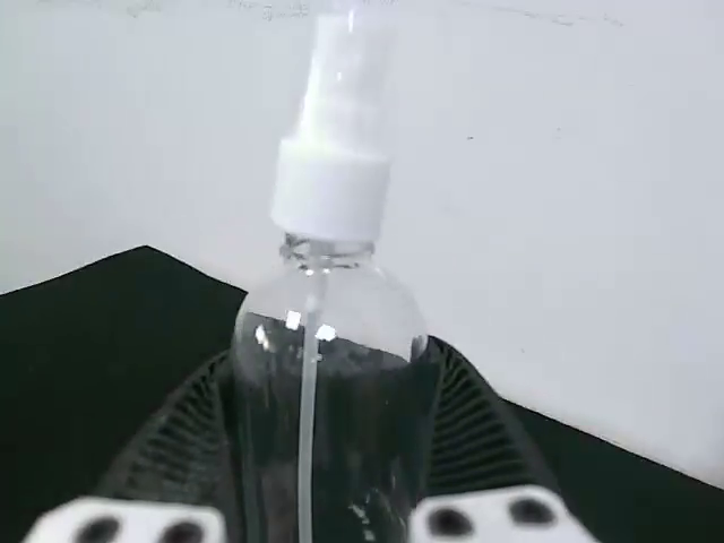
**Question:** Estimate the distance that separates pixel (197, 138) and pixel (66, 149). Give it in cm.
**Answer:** 23.2 centimetres.

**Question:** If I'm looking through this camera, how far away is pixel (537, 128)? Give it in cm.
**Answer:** 29.7 centimetres.

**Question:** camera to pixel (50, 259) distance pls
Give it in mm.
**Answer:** 678 millimetres.

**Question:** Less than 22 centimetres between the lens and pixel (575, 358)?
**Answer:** Nope.

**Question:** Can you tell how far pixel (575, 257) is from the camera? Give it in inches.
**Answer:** 12.0 inches.

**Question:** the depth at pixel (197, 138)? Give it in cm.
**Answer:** 45.3 centimetres.

